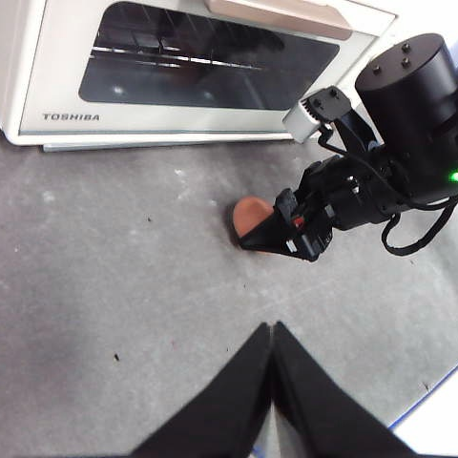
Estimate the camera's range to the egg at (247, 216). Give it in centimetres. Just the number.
40.7
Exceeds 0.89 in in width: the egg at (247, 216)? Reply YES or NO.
YES
